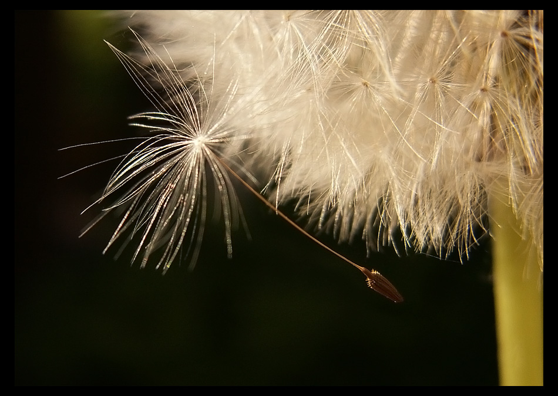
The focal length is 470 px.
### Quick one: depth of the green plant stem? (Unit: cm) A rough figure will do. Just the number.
3

